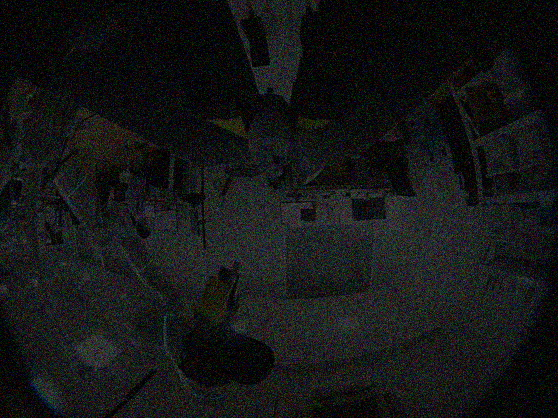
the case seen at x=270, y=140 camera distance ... 0.09 m
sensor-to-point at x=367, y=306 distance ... 2.19 m
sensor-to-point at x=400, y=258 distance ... 2.26 m
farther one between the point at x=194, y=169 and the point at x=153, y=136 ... the point at x=194, y=169
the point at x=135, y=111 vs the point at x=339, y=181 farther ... the point at x=339, y=181
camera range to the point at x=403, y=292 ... 2.07 m
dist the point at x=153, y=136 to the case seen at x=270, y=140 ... 0.45 m
